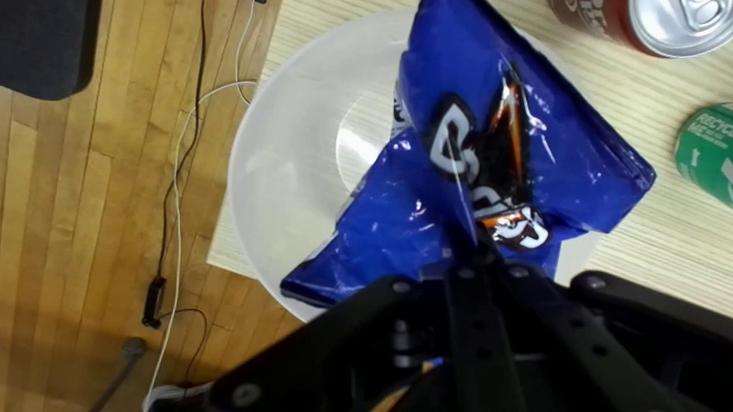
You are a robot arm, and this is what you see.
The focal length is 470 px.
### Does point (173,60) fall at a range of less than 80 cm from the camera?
No.

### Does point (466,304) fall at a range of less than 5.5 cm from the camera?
No.

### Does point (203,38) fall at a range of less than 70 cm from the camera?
No.

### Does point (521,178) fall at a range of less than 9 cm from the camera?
No.

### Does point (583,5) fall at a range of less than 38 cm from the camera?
Yes.

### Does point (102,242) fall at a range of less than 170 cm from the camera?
Yes.

